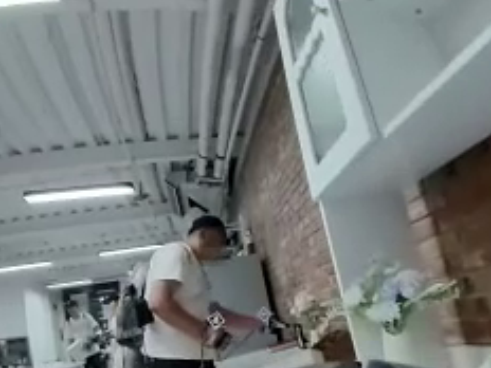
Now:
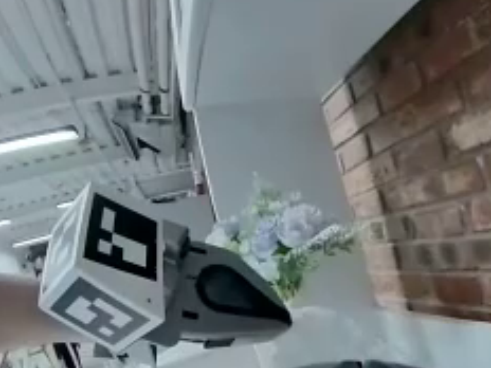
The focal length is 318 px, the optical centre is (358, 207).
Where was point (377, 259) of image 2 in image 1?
[443, 310]
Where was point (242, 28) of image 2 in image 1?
[378, 158]
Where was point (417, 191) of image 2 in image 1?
[476, 259]
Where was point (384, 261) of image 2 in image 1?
[448, 311]
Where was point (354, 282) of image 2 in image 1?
[429, 327]
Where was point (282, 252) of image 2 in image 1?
[402, 301]
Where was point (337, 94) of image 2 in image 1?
[412, 186]
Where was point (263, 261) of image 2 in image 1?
[389, 306]
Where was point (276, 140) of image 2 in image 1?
[375, 223]
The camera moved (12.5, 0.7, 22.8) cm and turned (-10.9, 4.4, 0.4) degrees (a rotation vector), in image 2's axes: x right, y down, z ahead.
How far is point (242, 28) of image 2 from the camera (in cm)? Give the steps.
In image 1: (378, 158)
Lens distortion: too large to triangulate
Estimated depth ≈ 32.6 cm
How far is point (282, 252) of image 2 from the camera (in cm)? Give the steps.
In image 1: (402, 301)
Lens distortion: small
Corrected for the turn = (402, 301) rotated by (10.9, -4.4, -0.4) degrees = (377, 237)
Shift in x = 377 − 282 = 95 px
Pixels from centre = 377 − 358 = 19 px
Depth = (focal length × move right − pixels from centre × move ahead) / shift = (318 × 12.5 − 19 × 22.8) / 95 = (3975 − 433.2) / 95 = 3541.8 / 95 = 37.3 cm
